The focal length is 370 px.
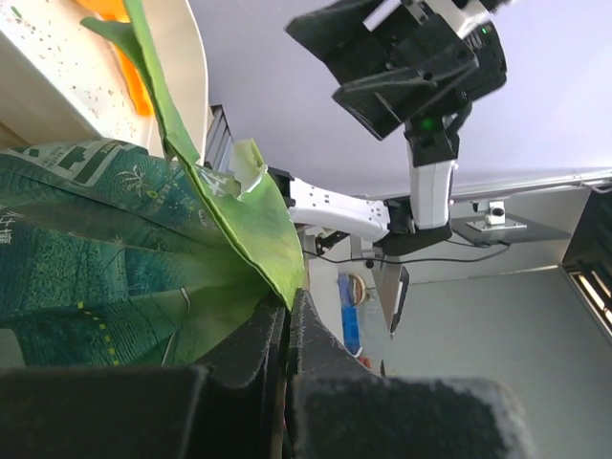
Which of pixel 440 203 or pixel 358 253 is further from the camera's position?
pixel 358 253

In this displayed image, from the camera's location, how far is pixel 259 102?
79.7cm

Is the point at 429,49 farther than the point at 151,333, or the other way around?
the point at 429,49

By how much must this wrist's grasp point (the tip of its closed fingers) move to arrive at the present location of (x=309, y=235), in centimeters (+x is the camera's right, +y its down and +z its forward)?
(-0.4, -1.1, 149.9)

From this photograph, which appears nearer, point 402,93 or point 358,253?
point 402,93

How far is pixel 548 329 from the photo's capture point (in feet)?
10.065

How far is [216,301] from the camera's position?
0.165 m

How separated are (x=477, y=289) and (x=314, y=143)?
2981mm

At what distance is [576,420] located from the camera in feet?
8.463

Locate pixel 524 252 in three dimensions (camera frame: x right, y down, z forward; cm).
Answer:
(198.0, 18.9, 344.9)

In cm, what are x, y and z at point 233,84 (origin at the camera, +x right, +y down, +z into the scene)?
(-16.2, -30.6, 76.9)

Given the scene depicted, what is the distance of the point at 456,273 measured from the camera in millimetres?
3440

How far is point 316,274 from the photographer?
322.4 cm

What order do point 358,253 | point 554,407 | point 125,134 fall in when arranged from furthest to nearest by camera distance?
1. point 554,407
2. point 358,253
3. point 125,134

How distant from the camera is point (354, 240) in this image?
103.7 cm

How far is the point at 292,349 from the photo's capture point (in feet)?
0.284

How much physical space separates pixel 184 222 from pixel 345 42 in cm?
25.4

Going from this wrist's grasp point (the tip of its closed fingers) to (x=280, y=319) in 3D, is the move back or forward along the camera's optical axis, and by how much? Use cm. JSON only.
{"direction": "back", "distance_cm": 4.2}

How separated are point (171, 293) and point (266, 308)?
0.080 metres

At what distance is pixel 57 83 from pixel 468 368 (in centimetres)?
317.3

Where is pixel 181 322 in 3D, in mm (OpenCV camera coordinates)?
(-59, 41, 168)

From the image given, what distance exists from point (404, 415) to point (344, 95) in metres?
0.276

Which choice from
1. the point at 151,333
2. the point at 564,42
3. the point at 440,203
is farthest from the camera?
the point at 564,42

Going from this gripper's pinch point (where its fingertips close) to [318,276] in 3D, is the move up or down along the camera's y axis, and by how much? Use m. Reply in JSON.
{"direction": "down", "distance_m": 0.355}

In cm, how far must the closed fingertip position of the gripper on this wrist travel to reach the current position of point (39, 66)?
19.0

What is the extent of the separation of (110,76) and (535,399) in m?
3.258

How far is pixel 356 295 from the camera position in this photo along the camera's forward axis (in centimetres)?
313.2
